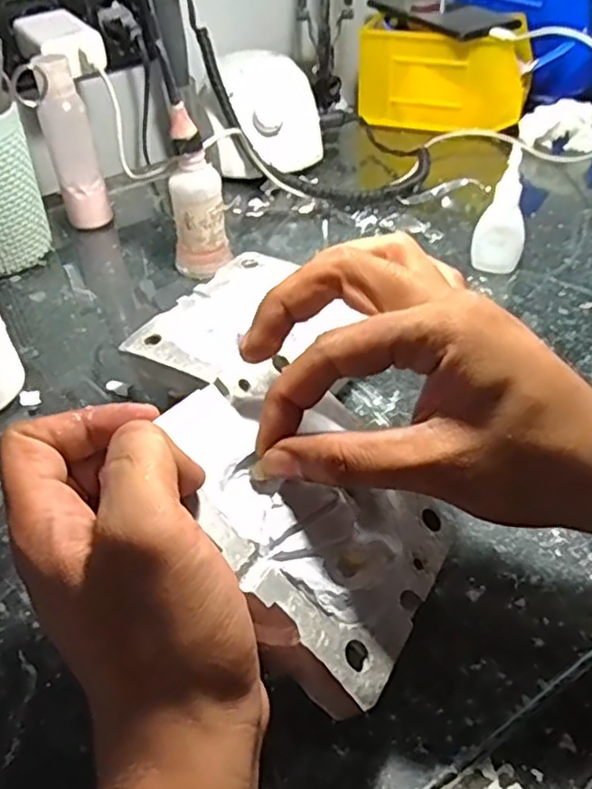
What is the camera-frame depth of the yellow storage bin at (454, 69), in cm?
67.7
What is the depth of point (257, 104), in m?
0.587
